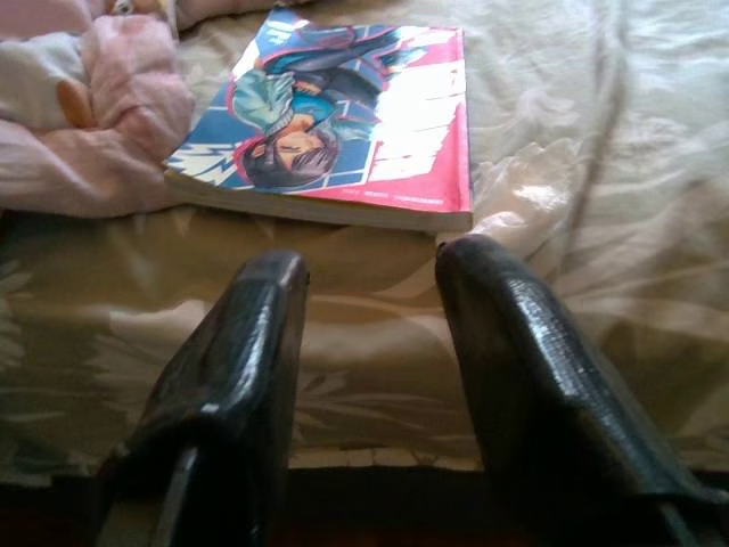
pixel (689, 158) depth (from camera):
24.0 centimeters
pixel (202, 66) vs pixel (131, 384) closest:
Pixel (131, 384)
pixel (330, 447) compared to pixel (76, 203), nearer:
Pixel (76, 203)
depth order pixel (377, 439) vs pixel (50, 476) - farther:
Pixel (50, 476)
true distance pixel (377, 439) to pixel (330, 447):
3.5 centimeters
